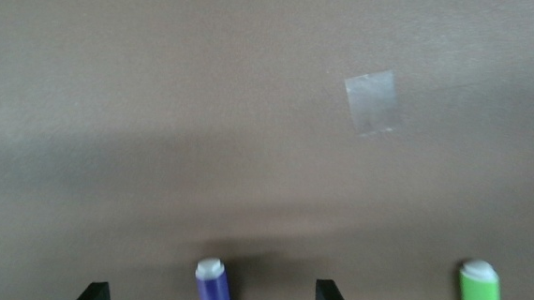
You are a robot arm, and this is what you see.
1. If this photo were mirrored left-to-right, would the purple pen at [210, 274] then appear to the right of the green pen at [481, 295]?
Yes.
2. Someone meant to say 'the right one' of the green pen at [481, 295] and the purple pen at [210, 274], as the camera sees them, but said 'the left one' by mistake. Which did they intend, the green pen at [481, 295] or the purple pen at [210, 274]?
The green pen.
